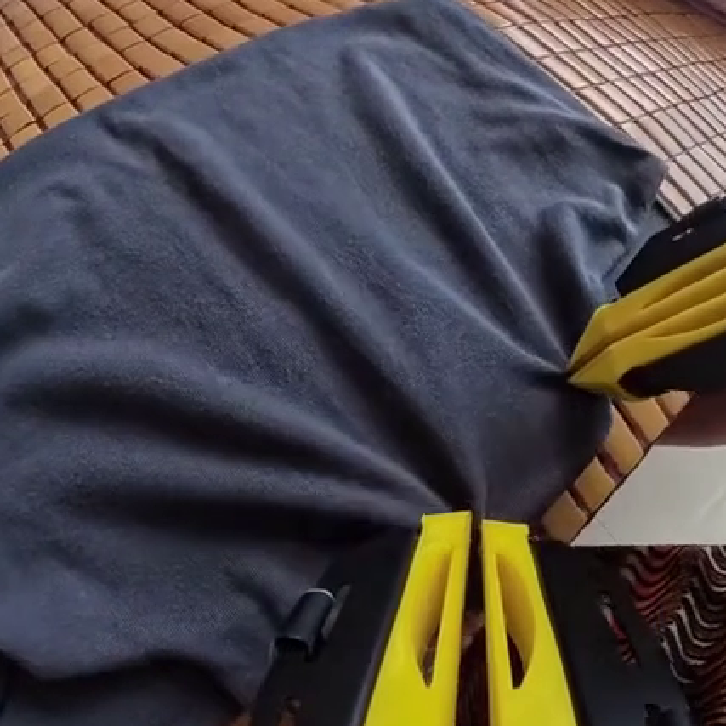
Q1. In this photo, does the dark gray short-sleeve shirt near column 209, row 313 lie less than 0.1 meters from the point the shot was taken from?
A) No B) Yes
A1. A)

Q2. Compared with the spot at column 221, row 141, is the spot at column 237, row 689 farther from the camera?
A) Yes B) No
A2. B)

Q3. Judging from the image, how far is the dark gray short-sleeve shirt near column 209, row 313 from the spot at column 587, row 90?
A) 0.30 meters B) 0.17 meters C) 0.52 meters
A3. A)

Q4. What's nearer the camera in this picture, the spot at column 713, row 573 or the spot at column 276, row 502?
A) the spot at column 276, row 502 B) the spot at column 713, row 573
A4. A)

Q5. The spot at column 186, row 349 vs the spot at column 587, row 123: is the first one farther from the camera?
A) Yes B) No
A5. B)

